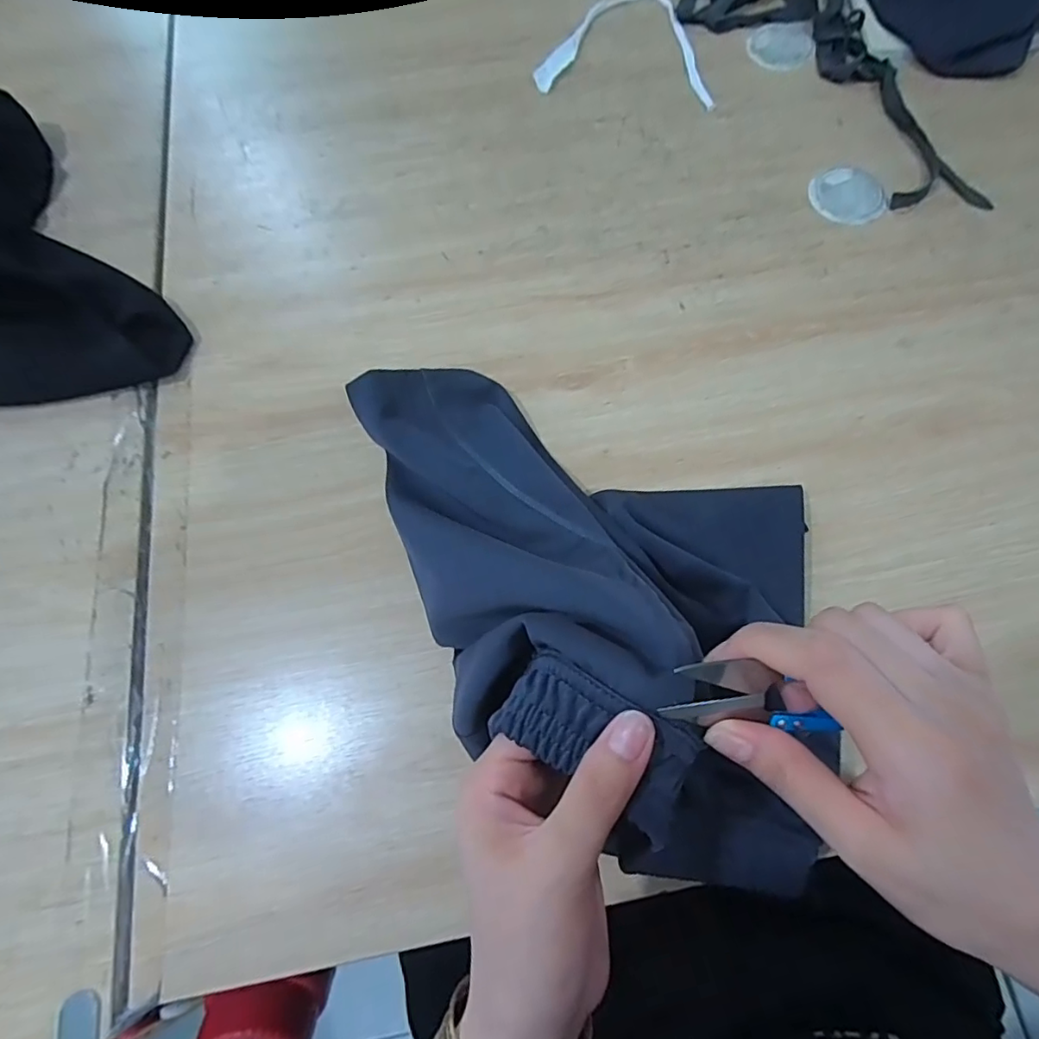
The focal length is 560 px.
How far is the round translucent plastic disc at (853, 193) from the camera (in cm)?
49.7
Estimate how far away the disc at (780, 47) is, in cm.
55.8
